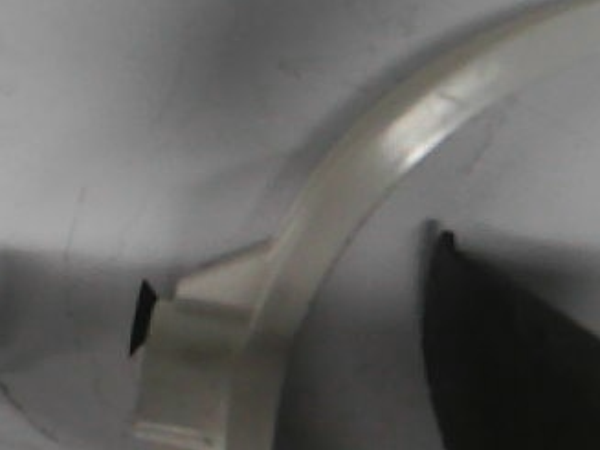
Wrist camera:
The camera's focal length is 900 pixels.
- the spot at (30, 2) depth estimate (millimetres): 119
- the spot at (125, 206) camera depth (millimetres): 125
- the spot at (338, 427) vs the spot at (512, 335) nearer camera: spot at (512, 335)
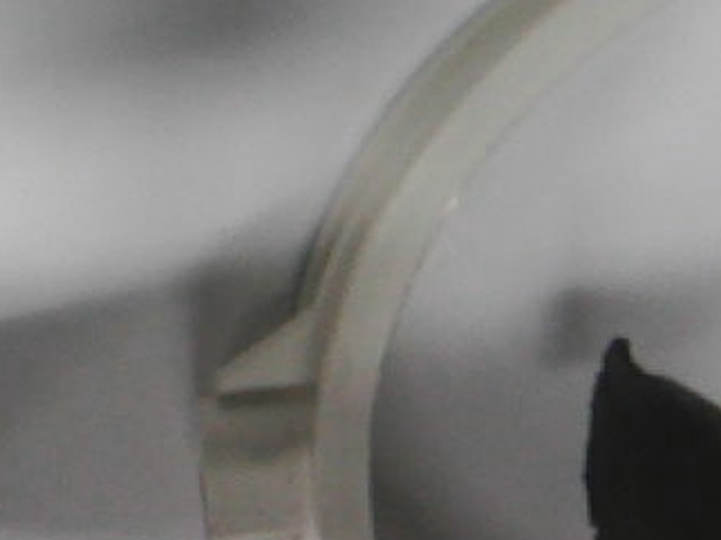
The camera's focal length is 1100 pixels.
- the spot at (368, 341) depth estimate (millimetres): 114
- the spot at (245, 527) camera depth (millimetres): 121
- the spot at (706, 451) vs the spot at (426, 435) nearer camera: spot at (706, 451)
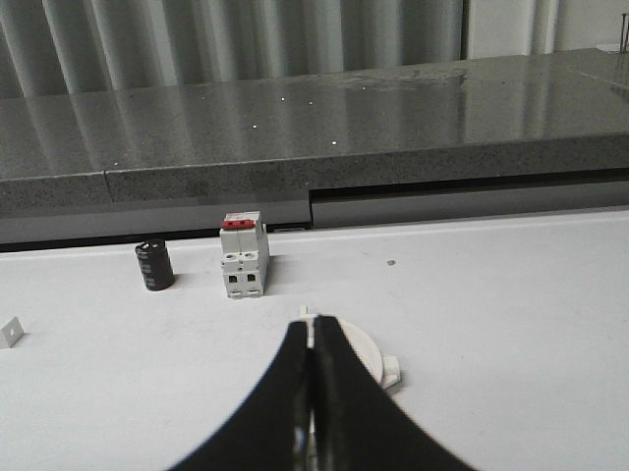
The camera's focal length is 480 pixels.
- the spot at (207, 201) depth estimate (millimetres): 573
- the spot at (67, 257) camera depth (millimetres): 589
- the spot at (422, 282) vs the spot at (296, 154) nearer camera: spot at (422, 282)
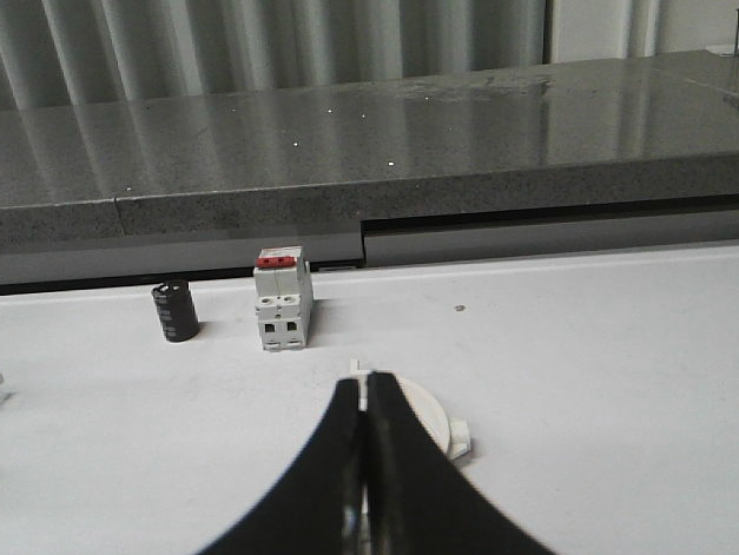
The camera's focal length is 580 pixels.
- the spot at (639, 427) depth estimate (millimetres): 363
- the spot at (37, 276) camera depth (millimetres): 605
- the spot at (19, 408) vs the spot at (565, 217) nearer camera: spot at (19, 408)
